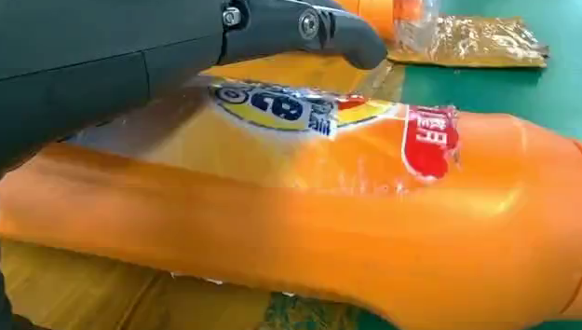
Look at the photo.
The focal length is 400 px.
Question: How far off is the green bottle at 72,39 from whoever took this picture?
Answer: I'd need a view that shows the green bottle, and this one doesn't.

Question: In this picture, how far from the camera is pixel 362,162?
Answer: The photo places pixel 362,162 at a depth of 0.134m.

